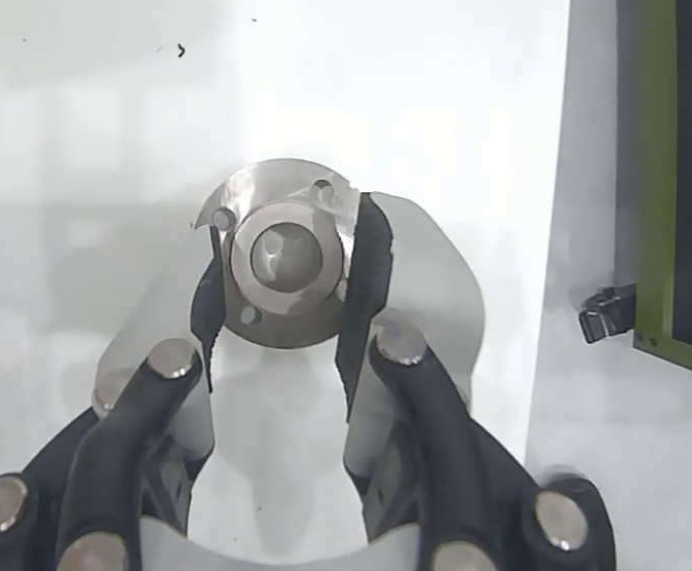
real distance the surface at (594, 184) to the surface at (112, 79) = 77.7 cm
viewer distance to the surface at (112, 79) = 17.3 cm
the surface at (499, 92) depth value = 18.0 cm
